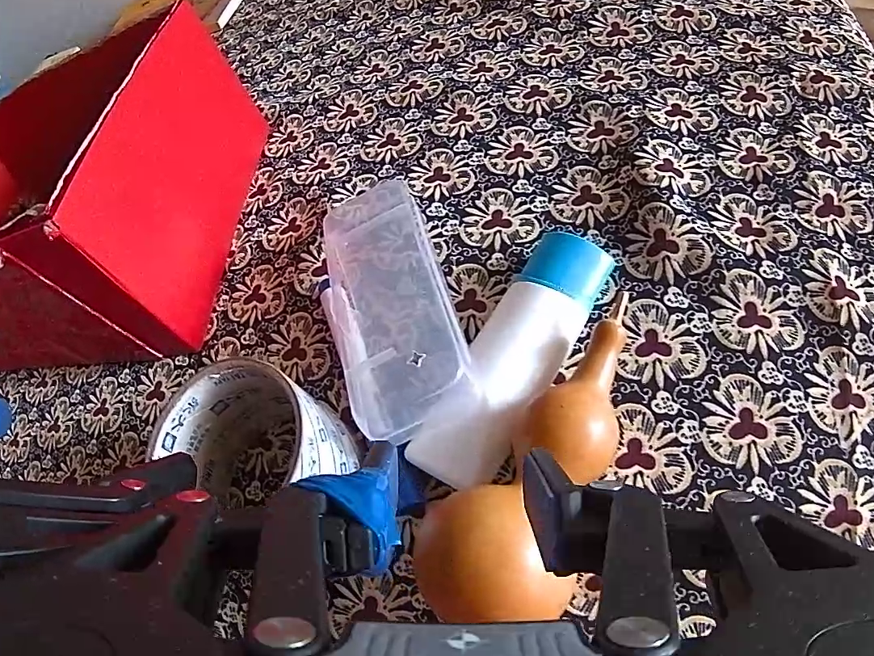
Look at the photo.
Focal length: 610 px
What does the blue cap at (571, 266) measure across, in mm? approx. 35 mm
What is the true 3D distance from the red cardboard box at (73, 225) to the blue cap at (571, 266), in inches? approx. 9.1 in
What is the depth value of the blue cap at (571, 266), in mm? approx. 261 mm
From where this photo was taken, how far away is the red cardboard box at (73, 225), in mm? approx. 237 mm
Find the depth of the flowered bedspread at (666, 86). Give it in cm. approx. 33.3 cm
